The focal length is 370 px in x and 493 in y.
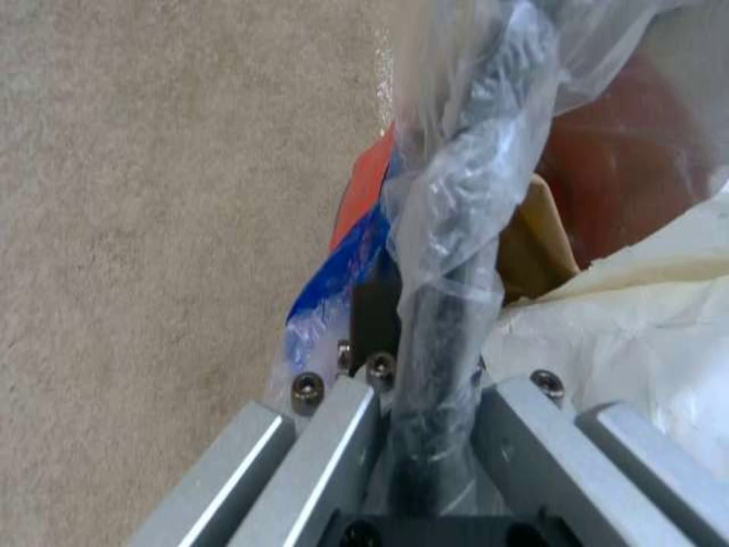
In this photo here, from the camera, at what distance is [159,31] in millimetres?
474

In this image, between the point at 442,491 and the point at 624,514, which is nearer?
the point at 624,514

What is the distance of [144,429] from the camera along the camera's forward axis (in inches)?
14.96

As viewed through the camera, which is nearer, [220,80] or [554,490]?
[554,490]

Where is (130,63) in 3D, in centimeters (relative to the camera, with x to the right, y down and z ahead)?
(-29.2, -19.7, 46.1)

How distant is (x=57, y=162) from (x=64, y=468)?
0.257 meters

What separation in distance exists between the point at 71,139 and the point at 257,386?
31.6cm

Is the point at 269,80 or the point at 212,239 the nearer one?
the point at 212,239

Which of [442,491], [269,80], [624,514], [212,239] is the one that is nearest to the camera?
[624,514]

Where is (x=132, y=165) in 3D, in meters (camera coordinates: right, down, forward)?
(-0.273, -0.095, 0.435)

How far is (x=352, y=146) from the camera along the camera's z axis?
1.539 feet

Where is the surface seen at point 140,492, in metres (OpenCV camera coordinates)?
(-0.223, 0.165, 0.368)

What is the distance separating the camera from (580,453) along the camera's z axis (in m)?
0.070

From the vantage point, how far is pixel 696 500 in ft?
0.205

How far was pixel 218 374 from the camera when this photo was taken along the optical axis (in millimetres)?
398

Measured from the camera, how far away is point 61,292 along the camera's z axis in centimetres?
39.9

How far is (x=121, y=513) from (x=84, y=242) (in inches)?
8.75

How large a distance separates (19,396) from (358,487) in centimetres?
45.9

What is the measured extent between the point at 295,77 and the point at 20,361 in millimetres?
385

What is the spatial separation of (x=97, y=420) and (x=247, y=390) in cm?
15.2

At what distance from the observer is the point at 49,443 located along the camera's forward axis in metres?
0.371

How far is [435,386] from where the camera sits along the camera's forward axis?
0.080 m

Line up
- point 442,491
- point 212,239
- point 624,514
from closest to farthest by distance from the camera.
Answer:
point 624,514 < point 442,491 < point 212,239
